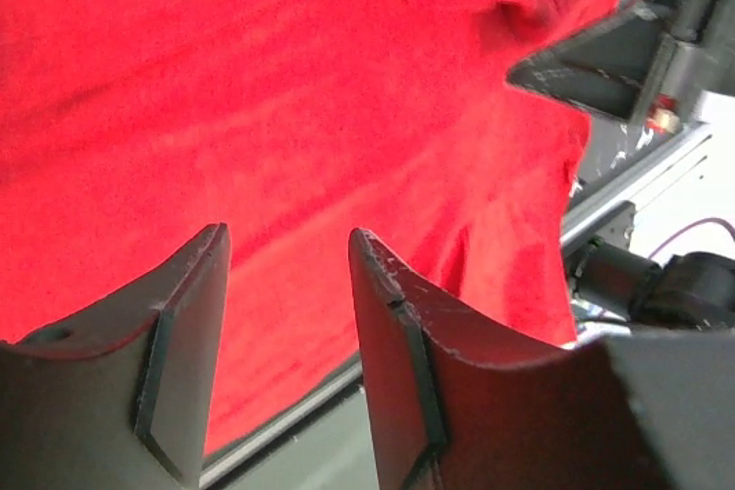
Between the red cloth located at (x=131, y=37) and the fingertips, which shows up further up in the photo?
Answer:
the red cloth located at (x=131, y=37)
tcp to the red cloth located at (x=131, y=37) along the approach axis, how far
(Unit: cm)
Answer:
roughly 10.7 cm
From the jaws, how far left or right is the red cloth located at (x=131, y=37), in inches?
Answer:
2.7 in left
